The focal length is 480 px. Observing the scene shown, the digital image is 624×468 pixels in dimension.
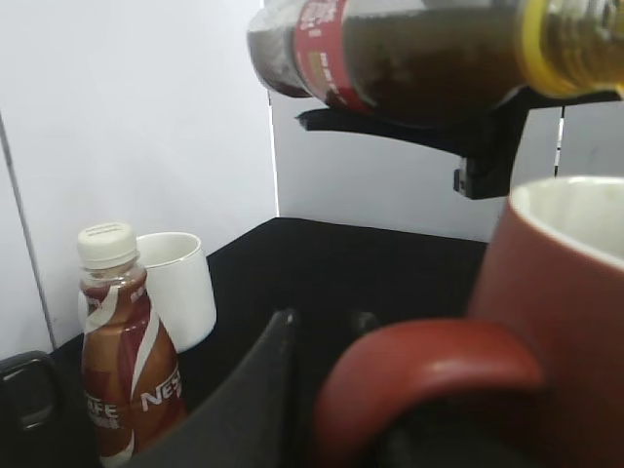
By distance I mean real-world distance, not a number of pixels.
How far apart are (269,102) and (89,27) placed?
1.109 feet

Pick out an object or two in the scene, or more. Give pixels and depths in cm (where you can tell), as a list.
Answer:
- cola bottle (419,55)
- mug (179,289): 42.7 cm
- handle (429,374)
- red cup (571,313)

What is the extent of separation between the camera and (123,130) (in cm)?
50.3

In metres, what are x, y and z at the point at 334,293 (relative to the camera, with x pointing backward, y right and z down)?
(-0.521, 0.025, 0.083)

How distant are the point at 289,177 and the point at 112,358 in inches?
20.98

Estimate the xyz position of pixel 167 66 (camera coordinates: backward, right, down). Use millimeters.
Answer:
(-552, -166, -173)

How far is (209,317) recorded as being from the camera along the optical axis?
454mm

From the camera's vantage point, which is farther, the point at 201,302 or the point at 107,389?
the point at 201,302

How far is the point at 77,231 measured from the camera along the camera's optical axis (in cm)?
46.5

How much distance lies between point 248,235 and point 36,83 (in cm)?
35.5

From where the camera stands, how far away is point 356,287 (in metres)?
0.534

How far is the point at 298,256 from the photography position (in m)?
0.625

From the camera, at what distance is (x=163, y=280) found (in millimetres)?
417

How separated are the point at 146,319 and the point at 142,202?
0.264m

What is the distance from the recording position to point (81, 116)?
45.8cm

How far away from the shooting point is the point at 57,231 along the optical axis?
0.446 metres

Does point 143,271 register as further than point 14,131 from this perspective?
No

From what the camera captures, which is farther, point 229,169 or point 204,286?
point 229,169
